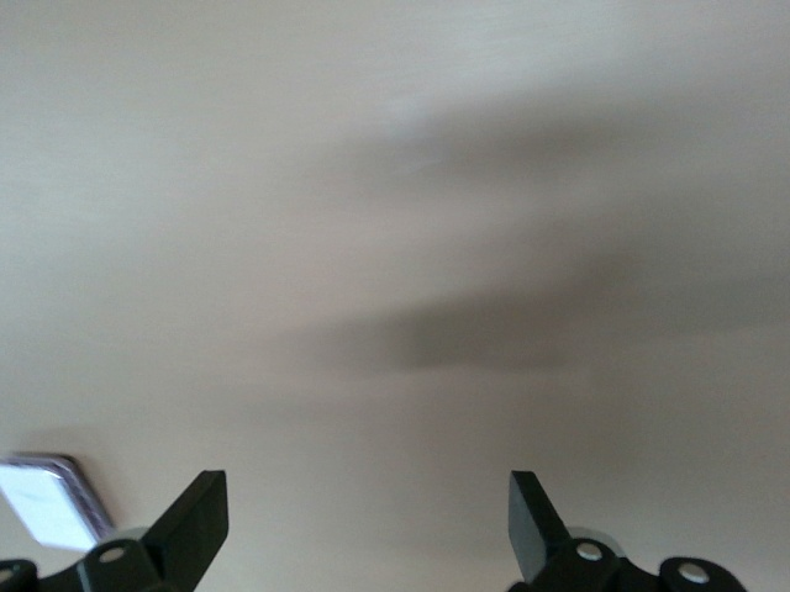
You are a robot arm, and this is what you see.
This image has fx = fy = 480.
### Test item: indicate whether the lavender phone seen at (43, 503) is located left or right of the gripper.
That's left.

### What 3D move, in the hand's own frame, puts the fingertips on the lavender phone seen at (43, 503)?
Go 0.273 m to the left, 0.117 m down and 0.204 m forward.

